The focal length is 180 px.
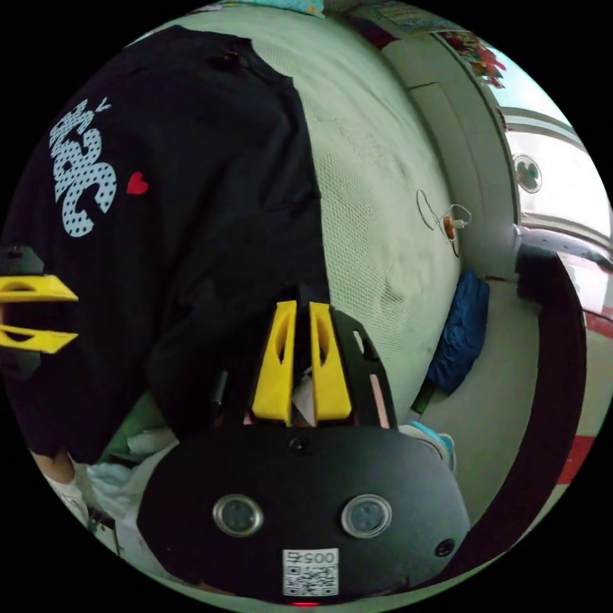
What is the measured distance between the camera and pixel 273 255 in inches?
7.44

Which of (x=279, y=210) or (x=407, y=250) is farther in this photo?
(x=407, y=250)

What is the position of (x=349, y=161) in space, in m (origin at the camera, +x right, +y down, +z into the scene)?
(0.071, -0.257, 0.242)

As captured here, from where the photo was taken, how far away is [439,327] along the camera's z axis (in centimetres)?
67.8

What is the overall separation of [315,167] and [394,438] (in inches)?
11.41

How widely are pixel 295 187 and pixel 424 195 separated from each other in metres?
0.543

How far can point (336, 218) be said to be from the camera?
24.2cm

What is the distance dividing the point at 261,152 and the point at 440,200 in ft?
2.659

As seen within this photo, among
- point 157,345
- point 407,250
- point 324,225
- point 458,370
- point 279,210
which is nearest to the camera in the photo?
point 157,345

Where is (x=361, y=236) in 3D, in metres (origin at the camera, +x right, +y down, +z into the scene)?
(0.088, -0.123, 0.279)

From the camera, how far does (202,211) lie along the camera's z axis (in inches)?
5.45

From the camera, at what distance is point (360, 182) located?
0.263 meters

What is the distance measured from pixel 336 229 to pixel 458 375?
849mm

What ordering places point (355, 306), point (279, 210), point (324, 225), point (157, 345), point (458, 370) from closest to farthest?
point (157, 345) < point (279, 210) < point (324, 225) < point (355, 306) < point (458, 370)

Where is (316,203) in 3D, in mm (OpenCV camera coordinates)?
(10, -138, 208)

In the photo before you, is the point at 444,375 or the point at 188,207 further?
the point at 444,375

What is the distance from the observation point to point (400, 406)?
55.7 cm

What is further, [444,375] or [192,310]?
[444,375]

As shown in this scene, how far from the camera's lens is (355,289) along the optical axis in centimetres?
28.4

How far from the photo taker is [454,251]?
72.9cm

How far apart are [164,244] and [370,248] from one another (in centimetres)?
30.0

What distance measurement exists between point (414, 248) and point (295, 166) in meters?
0.383

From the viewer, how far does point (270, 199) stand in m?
0.176
